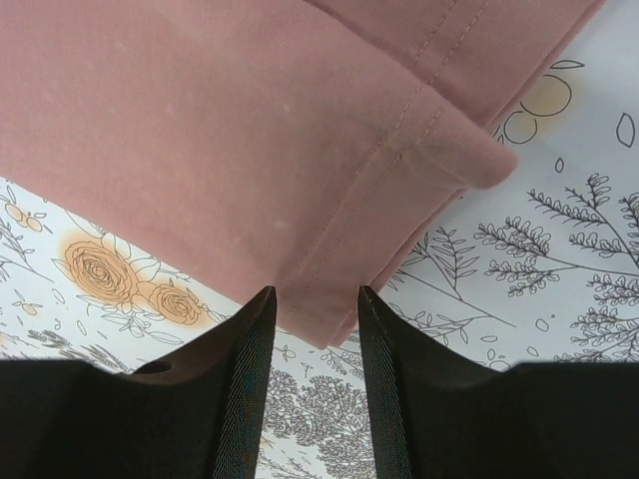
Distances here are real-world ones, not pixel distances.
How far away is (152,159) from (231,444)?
0.357ft

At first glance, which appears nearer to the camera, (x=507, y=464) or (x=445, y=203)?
(x=507, y=464)

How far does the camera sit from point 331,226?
0.14m

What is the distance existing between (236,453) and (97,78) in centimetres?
12.6

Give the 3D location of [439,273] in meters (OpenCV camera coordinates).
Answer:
(0.046, 0.011, 0.149)

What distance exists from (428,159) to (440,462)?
0.08 m

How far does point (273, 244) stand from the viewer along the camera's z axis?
0.15 metres

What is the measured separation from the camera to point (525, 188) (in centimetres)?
12.3

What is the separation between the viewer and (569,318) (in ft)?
0.48

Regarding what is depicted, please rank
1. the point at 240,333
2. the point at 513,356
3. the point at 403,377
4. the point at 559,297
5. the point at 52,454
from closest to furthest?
the point at 52,454 < the point at 403,377 < the point at 240,333 < the point at 559,297 < the point at 513,356

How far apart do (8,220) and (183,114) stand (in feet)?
0.42

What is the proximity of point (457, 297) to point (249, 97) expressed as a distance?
0.348 feet

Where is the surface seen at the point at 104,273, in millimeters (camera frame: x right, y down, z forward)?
(-109, 15, 198)

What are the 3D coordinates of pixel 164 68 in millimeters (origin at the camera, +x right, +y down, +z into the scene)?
(-50, -56, 124)

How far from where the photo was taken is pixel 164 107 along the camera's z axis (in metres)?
0.13

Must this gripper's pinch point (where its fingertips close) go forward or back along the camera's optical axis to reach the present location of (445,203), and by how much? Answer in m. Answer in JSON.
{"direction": "back", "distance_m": 0.026}

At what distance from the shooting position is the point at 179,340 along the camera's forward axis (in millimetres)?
215

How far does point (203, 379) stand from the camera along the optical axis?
0.208 feet

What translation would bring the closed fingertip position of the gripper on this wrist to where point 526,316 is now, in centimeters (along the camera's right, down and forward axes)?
(8.1, 0.9, 0.1)

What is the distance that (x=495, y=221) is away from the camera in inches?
5.18

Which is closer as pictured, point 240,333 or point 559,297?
point 240,333

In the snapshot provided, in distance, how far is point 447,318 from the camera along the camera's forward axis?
0.527ft

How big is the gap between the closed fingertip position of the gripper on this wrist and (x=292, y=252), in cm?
1.8

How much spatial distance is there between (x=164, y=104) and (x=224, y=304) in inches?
3.78

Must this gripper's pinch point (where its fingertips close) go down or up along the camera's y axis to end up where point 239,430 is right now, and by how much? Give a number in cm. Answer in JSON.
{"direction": "down", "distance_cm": 2.0}

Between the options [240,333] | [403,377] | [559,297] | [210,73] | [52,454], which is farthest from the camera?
[559,297]
